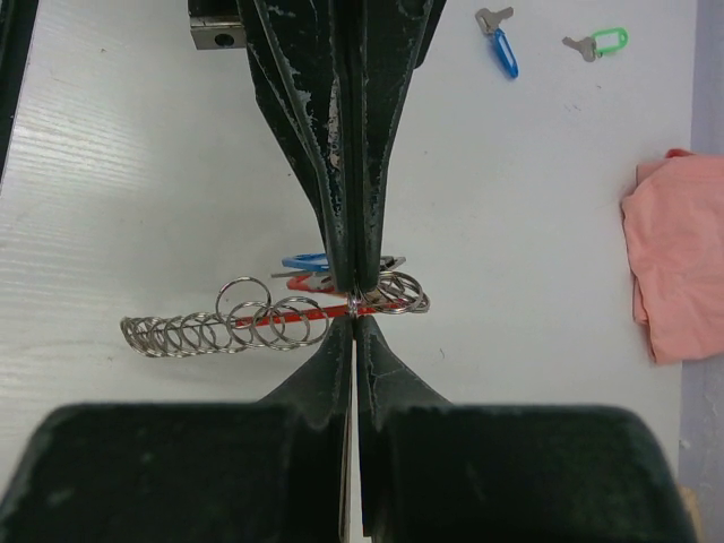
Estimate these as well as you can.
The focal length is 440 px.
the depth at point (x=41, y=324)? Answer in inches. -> 9
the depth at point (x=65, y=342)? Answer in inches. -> 9
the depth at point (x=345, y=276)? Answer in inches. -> 5
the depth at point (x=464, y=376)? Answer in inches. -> 15
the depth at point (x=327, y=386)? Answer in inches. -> 3
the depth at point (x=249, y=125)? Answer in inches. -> 12
